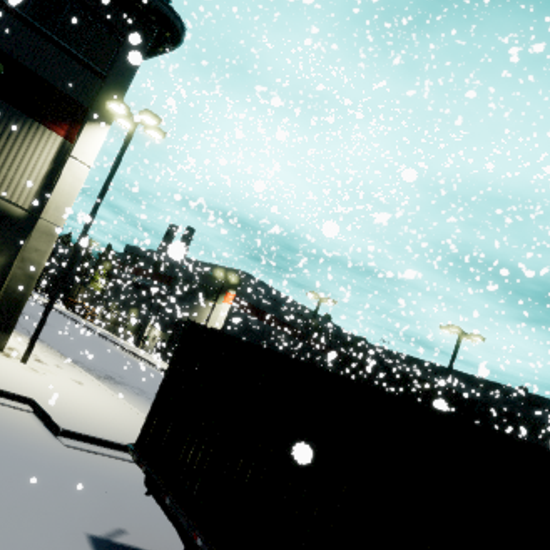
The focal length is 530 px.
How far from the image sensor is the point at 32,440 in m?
11.1

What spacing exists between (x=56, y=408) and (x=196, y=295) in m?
41.1

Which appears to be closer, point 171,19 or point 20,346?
point 171,19

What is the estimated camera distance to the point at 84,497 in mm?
9451

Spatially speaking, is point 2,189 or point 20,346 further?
point 20,346

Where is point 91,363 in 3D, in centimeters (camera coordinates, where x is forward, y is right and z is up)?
(2799, -1008, -480)

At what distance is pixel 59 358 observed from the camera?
22543 millimetres

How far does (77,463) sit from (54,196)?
415 inches

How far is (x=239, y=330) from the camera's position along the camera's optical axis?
2048 inches

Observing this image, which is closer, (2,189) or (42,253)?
(2,189)

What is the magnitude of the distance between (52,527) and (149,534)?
209 centimetres

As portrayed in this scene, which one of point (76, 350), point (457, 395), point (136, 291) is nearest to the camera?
point (76, 350)

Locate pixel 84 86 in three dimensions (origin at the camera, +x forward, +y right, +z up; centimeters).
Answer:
(1845, -707, 699)

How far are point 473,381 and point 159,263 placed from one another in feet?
113

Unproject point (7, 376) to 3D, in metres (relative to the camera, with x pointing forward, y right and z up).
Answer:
(14.45, -7.73, -2.95)

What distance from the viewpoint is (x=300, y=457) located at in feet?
15.6

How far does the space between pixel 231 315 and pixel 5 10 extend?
37.1 meters

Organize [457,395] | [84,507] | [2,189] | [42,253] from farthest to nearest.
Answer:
[457,395], [42,253], [2,189], [84,507]

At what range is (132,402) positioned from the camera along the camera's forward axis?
72.4 ft

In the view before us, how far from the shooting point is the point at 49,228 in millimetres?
18165

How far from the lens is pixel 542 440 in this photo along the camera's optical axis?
52.8 metres

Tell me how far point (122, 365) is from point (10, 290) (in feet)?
58.4

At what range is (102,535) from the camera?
8.32 meters
